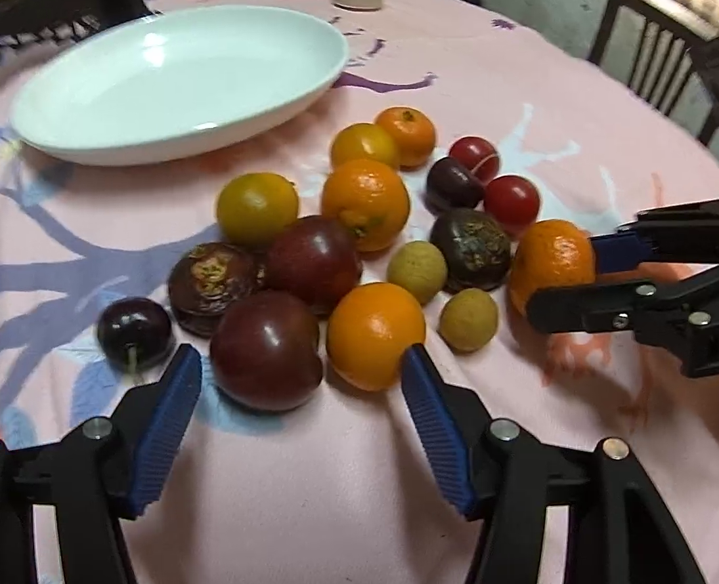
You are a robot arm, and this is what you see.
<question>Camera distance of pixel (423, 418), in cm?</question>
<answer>10.1 centimetres</answer>
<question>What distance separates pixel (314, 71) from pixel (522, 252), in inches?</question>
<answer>8.0 inches</answer>
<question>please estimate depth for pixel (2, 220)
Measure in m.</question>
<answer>0.165 metres</answer>
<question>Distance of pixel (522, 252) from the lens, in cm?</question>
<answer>16.1 centimetres</answer>
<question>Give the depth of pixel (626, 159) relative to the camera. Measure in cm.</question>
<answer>27.0 centimetres</answer>
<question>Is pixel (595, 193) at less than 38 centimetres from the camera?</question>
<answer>yes</answer>
